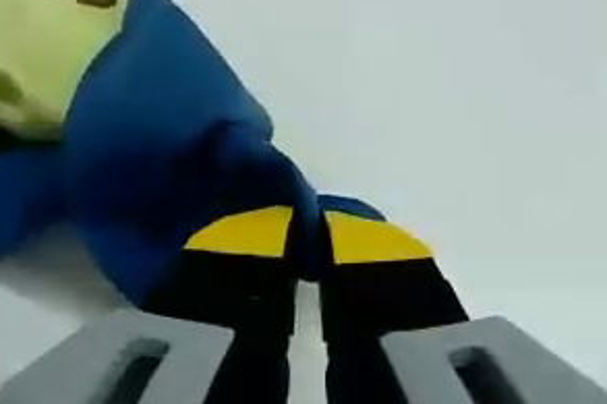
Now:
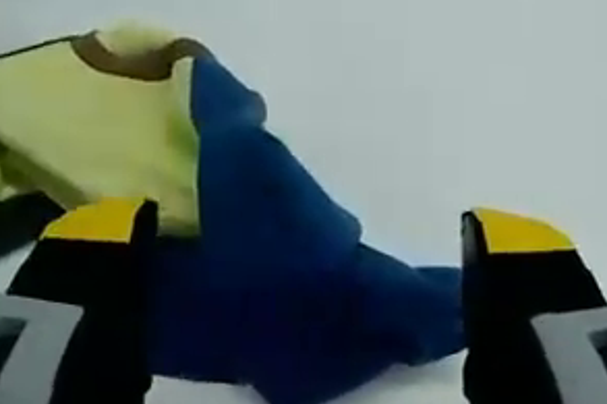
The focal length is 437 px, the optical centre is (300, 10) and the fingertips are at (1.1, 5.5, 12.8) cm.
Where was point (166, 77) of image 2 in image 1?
[110, 5]
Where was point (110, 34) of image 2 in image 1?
out of view
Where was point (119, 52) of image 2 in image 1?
out of view
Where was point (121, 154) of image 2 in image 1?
[48, 67]
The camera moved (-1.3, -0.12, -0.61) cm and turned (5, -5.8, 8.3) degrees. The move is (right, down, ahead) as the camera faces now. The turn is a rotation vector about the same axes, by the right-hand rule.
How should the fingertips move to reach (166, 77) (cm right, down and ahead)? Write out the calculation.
In image 1: (110, 5)
Lens distortion: too large to triangulate
Depth by eye ≈ 23.8 cm
Right of the camera ≈ -7.6 cm
Down from the camera ≈ 3.8 cm
Offset = (right, down, depth) - fingertips = (-7.6, 3.8, 23.8) - (1.1, 5.5, 12.8) = (-8.7, -1.7, 11.0) cm
Between the fingers? no
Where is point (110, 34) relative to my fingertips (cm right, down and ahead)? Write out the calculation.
In image 1: out of view, so can't triangulate
Depth by eye ≈ 26.6 cm
Right of the camera ≈ -12.3 cm
Down from the camera ≈ 1.5 cm
Offset = (right, down, depth) - fingertips = (-12.3, 1.5, 26.6) - (1.1, 5.5, 12.8) = (-13.4, -4.0, 13.8) cm
Between the fingers? no
